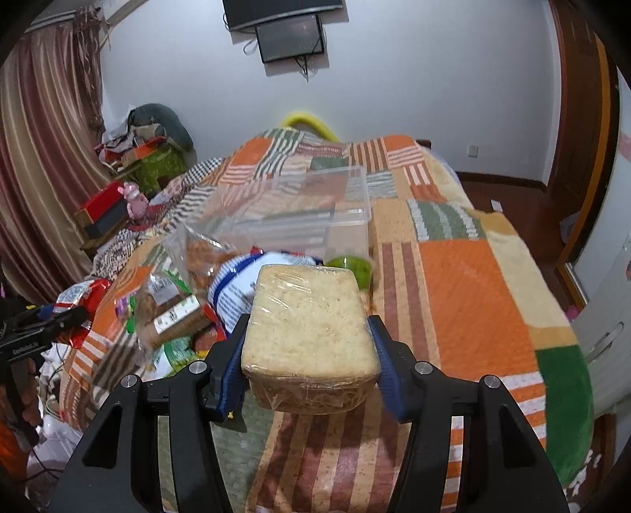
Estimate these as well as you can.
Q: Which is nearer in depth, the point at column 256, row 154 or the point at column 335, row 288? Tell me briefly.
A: The point at column 335, row 288, by the look of it.
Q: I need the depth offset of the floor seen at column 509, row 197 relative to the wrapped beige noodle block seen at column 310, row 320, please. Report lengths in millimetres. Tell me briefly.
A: by 1197 mm
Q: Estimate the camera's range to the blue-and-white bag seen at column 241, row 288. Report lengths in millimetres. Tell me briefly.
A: Depth: 184 mm.
